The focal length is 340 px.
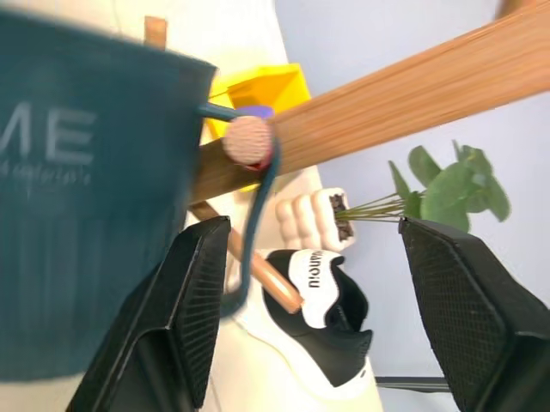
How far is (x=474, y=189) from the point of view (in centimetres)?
41.4

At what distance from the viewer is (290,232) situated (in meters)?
0.467

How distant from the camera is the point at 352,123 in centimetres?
11.4

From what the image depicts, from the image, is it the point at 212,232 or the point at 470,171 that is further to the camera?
the point at 470,171

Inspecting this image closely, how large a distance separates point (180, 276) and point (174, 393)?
2.3 centimetres

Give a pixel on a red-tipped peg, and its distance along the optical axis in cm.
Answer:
[248,140], 11.1 cm

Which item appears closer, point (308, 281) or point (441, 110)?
point (441, 110)

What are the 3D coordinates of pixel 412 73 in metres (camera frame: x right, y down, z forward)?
(0.043, -0.040, 0.103)

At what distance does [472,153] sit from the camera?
1.397 ft

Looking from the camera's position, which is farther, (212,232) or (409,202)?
(409,202)

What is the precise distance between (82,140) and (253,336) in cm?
34.0

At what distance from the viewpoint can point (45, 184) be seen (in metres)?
0.082

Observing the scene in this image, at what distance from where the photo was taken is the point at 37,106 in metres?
0.075

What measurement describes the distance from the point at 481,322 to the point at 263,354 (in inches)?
14.13

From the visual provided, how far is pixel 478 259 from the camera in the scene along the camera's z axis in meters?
0.069

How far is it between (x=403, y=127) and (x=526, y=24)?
0.129 feet

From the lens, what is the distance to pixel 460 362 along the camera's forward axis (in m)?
0.069

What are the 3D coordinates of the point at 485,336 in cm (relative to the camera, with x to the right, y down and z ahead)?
(3.9, 2.4, 6.1)
